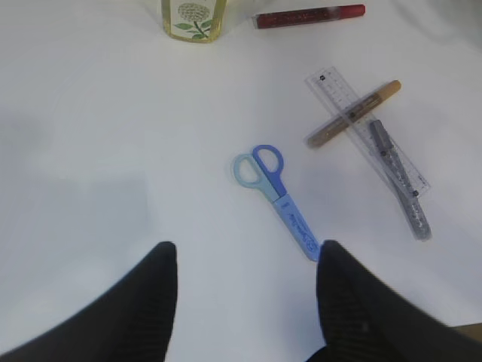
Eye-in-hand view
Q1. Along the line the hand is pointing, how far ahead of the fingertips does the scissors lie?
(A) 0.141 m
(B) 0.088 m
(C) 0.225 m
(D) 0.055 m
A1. C

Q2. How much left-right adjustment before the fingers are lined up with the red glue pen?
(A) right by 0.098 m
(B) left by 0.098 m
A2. A

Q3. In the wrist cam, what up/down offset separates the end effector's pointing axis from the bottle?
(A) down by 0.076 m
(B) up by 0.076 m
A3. B

